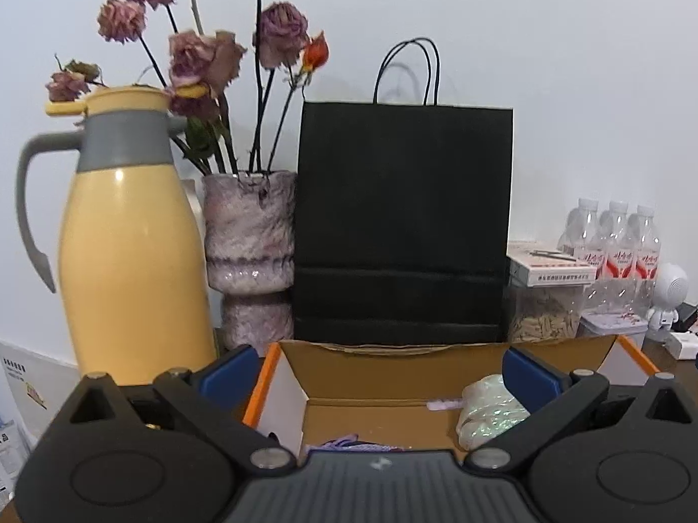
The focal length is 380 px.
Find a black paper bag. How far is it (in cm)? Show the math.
Location: (402, 213)
Opposite edges: (295, 221), (507, 228)
Size in pixels = sqrt((507 - 295)^2 + (228 - 221)^2) = 212 px
True size ≈ 25.0 cm
Depth = focal length * true size / size in pixels = 380 * 25.0 / 212 = 44.8 cm
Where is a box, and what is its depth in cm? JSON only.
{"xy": [315, 393], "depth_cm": 32.3}
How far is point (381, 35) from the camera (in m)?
0.474
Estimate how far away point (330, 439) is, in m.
0.282
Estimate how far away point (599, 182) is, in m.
0.533
